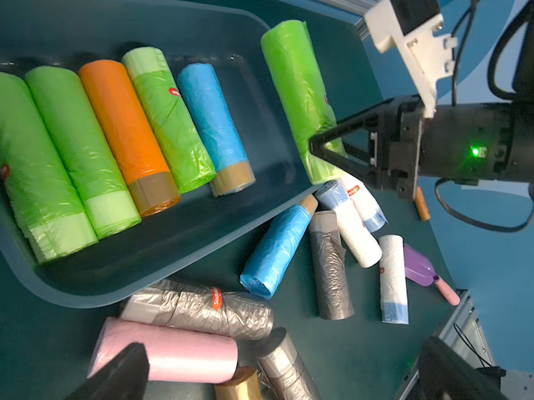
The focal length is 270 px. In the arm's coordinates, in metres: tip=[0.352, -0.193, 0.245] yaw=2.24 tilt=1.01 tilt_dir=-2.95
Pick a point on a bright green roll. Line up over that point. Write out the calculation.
Bright green roll: at (186, 155)
Going straight down, the gripper lands at: (155, 320)
Error right in the image ~ 0.002 m
Error up in the image ~ 0.145 m
Image right, in the arm's axes = (cos(yaw), sin(yaw)) = (cos(2.24), sin(2.24)) = (-0.620, 0.784)
Image up, in the arm's axes = (-sin(yaw), cos(yaw)) = (-0.784, -0.620)
Move = error right * image right + error up * image up = 0.002 * (-0.620, 0.784) + 0.145 * (-0.784, -0.620) = (-0.115, -0.088) m
Goal = tip + move = (0.352, -0.193) + (-0.115, -0.088) = (0.237, -0.281) m
Distance to move = sqrt((-0.115)**2 + (-0.088)**2) = 0.145 m
Lined up to begin with (within 0.02 m)? 0.145 >= 0.02, so no
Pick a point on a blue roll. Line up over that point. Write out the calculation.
Blue roll: at (266, 266)
Going straight down, the gripper lands at: (155, 320)
Error right in the image ~ 0.116 m
Error up in the image ~ 0.052 m
Image right, in the arm's axes = (cos(yaw), sin(yaw)) = (cos(2.24), sin(2.24)) = (-0.620, 0.784)
Image up, in the arm's axes = (-sin(yaw), cos(yaw)) = (-0.784, -0.620)
Move = error right * image right + error up * image up = 0.116 * (-0.620, 0.784) + 0.052 * (-0.784, -0.620) = (-0.113, 0.059) m
Goal = tip + move = (0.352, -0.193) + (-0.113, 0.059) = (0.239, -0.134) m
Distance to move = sqrt((-0.113)**2 + 0.059**2) = 0.127 m
Lined up to begin with (within 0.02 m)? 0.127 >= 0.02, so no
